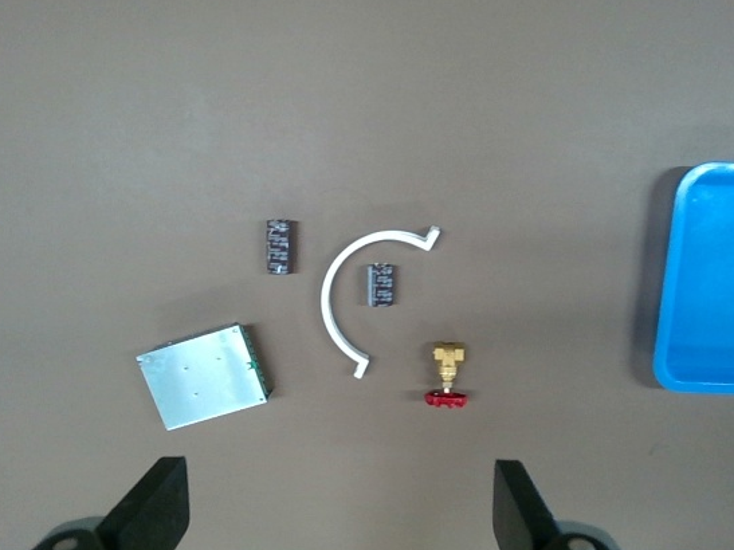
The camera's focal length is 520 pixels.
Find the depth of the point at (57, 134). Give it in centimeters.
61.1 centimeters

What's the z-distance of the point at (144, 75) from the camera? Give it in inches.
23.5 inches

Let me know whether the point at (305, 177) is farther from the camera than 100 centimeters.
no

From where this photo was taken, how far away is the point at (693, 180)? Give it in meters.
0.560 meters

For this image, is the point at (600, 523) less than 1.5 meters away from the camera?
yes

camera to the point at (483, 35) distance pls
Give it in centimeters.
57.8 centimeters

